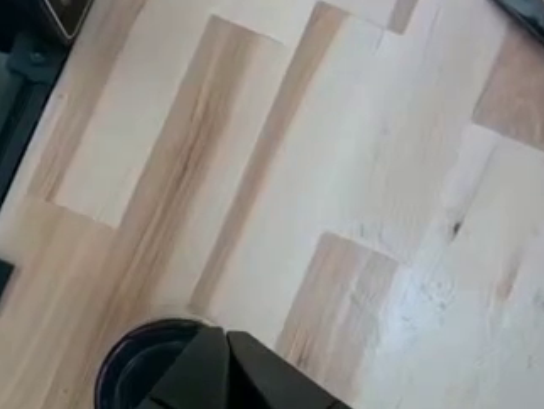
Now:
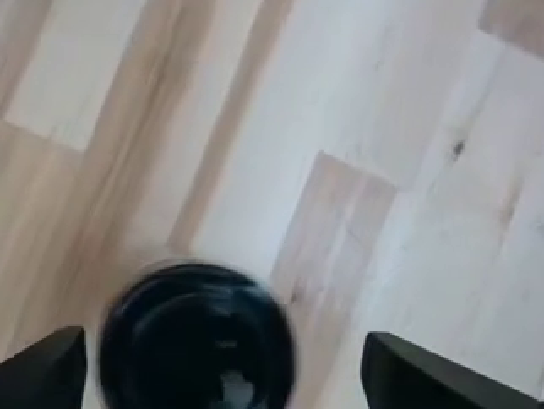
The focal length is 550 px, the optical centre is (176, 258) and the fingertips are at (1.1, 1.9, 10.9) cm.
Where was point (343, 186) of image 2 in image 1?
[347, 261]
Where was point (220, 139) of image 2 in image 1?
[235, 219]
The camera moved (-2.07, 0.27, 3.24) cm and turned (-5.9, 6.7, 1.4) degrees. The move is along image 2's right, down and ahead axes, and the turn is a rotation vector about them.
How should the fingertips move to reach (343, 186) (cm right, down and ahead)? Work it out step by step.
Match in image 1: (347, 261)
Lens distortion: small
Without the rotation = (347, 261) rotated by (5.9, -6.7, -1.4) degrees = (279, 202)
Parallax in x = 279 - 343 = -64 px
Pixels from centre = 279 - 176 = 103 px
Depth = (focal length * move right - pixels from centre * move ahead) / parallax = (550 * (-2.07) - 103 * 3.24) / (-64) = (-1138.5 - 333.72) / (-64) = -1472.22 / (-64) = 23.0 cm
Right of the camera = (x - centre x) * depth / focal length = (343 - 176) * 23.0 / 550 = 7.0 cm
Down from the camera = (y - centre y) * depth / focal length = (186 - 258) * 23.0 / 550 = -3.0 cm
From the fingertips = (right, down, depth) - fingertips = (7.0, -3.0, 23.0) - (1.1, 1.9, 10.9) = (5.9, -4.9, 12.1) cm
Would the fingertips close on that exact spot? no
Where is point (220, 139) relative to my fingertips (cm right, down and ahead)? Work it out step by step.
Match in image 1: (235, 219)
Lens distortion: small
Without the rotation = (235, 219) rotated by (5.9, -6.7, -1.4) degrees = (169, 161)
Parallax in x = 169 - 220 = -51 px
Pixels from centre = 169 - 176 = -7 px
Depth = (focal length * move right - pixels from centre * move ahead) / parallax = (550 * (-2.07) - (-7) * 3.24) / (-51) = (-1138.5 - (-22.68)) / (-51) = -1115.82 / (-51) = 21.9 cm
Right of the camera = (x - centre x) * depth / focal length = (220 - 176) * 21.9 / 550 = 1.8 cm
Down from the camera = (y - centre y) * depth / focal length = (139 - 258) * 21.9 / 550 = -4.7 cm
From the fingertips = (right, down, depth) - fingertips = (1.8, -4.7, 21.9) - (1.1, 1.9, 10.9) = (0.7, -6.6, 11.0) cm
Would the fingertips close on that exact spot? no
